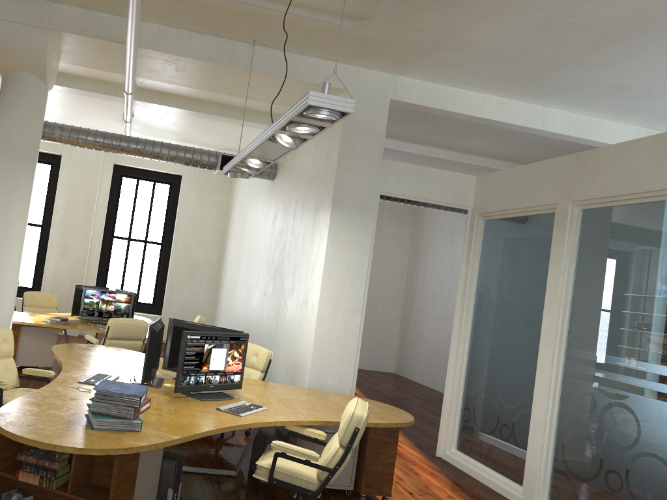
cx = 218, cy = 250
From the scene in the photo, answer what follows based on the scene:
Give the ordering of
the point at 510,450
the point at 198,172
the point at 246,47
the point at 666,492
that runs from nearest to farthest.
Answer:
the point at 666,492 < the point at 510,450 < the point at 246,47 < the point at 198,172

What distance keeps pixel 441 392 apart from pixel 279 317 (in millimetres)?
5872

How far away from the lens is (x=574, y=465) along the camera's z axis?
5084 mm

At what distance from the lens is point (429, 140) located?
9.42 m

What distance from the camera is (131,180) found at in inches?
817

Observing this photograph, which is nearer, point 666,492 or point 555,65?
point 666,492

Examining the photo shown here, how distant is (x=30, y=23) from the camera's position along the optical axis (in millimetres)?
6173

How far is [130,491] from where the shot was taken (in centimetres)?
351

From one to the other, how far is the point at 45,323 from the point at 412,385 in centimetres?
821

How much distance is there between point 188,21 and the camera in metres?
6.22

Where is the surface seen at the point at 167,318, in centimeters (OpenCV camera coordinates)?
(-117, 156, 1326)

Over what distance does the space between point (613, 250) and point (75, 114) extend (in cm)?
907

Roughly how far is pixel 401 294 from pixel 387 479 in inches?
384

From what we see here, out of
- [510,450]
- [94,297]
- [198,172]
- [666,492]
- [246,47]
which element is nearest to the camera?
[666,492]

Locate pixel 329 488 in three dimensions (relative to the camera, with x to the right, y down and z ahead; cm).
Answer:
(102, 217, 526)

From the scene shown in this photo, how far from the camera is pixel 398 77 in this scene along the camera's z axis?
6880 millimetres

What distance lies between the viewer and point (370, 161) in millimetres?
6799

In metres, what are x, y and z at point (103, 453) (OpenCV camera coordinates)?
(-0.63, 1.13, 3.20)

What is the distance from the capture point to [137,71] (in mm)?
7190

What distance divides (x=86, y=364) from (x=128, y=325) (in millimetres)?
2181

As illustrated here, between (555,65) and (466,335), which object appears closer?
(555,65)

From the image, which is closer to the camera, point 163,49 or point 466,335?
point 163,49

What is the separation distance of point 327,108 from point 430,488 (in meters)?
4.11
